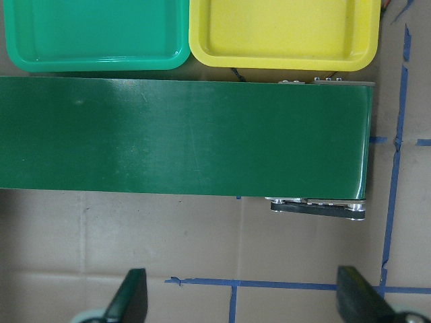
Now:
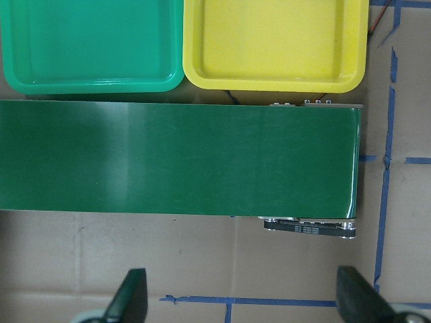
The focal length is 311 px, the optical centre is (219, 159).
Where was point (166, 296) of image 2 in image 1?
[171, 278]
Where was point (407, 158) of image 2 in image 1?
[418, 140]
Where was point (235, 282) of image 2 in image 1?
[241, 264]
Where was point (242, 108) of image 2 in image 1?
[250, 85]
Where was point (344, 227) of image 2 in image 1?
[353, 209]
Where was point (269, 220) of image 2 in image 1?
[276, 201]
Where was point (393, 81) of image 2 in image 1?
[406, 59]
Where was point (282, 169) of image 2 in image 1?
[291, 148]
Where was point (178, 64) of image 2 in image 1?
[184, 42]
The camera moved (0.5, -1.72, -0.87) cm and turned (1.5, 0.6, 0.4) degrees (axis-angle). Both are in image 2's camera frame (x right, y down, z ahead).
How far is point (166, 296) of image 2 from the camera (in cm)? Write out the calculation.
Same point in image 1: (171, 278)
Lens distortion: small
With the camera's turn undone = (171, 278) rotated by (-1.5, -0.6, -0.4) degrees = (168, 288)
Parallax in y = 288 - 296 = -8 px, too small to triangulate
Estimated depth ≈ 50.6 cm
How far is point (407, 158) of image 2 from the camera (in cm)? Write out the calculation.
Same point in image 1: (418, 140)
Lens distortion: small
With the camera's turn undone = (418, 140) rotated by (-1.5, -0.6, -0.4) degrees = (413, 147)
Parallax in y = 147 - 158 = -11 px
Pixels from centre = 147 - 159 = -12 px
Depth = (focal length * move down - pixels from centre * move ahead) / parallax = (311 * (-1.72) - (-12) * (-0.87)) / (-11) = (-534.92 - 10.44) / (-11) = -545.36 / (-11) = 49.6 cm
